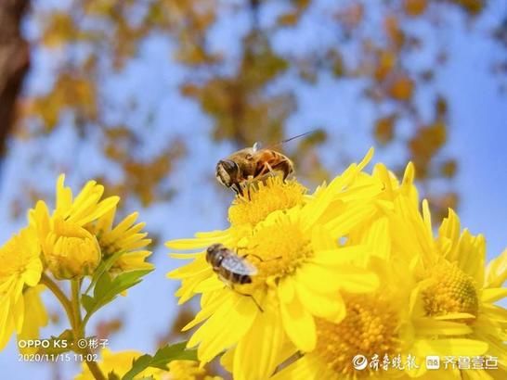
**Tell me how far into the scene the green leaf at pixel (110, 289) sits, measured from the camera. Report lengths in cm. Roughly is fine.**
18

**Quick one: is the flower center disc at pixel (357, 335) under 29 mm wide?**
Yes.

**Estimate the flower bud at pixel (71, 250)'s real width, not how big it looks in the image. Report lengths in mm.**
10

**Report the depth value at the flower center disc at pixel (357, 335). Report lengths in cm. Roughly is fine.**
16

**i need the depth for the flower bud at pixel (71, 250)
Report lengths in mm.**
181

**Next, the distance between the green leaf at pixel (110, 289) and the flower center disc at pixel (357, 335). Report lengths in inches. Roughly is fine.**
2

